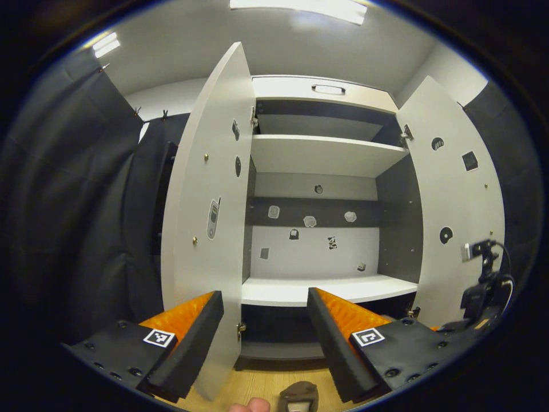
Query: Tell me the depth offset from the spot at <190, 168> to the spot at <404, 227>. Use a full sentence.
Result: The spot at <404, 227> is more remote from the camera than the spot at <190, 168> by 33 cm.
Query: Does the spot at <250, 303> lie farther from the camera than the spot at <270, 257>?
Result: No
Query: Can you tell how far the spot at <171, 113> is from the camera? Use a full sentence.
Result: From the lens, the spot at <171, 113> is about 101 cm away.
Query: What is the distance between the camera and the spot at <123, 203>? Use a full sentence.
Result: Measured from the camera, the spot at <123, 203> is 70 cm away.
Query: What's the distance from my viewpoint to the spot at <290, 121>? Use a full sentence.
Result: The camera is separated from the spot at <290, 121> by 62 cm.
Query: How far does the spot at <270, 257> sit from the spot at <190, 168>? Use a full sentence.
Result: The distance from the spot at <190, 168> to the spot at <270, 257> is 57 cm.
Query: how far the spot at <404, 227> from the spot at <171, 113>
Use a full sentence.
Result: distance from the spot at <404, 227> to the spot at <171, 113> is roughly 153 cm
Query: What's the as-the-crow-flies distance from the spot at <250, 303> to the spot at <123, 203>? Use a full sentence.
Result: The spot at <250, 303> and the spot at <123, 203> sit about 83 cm from each other.
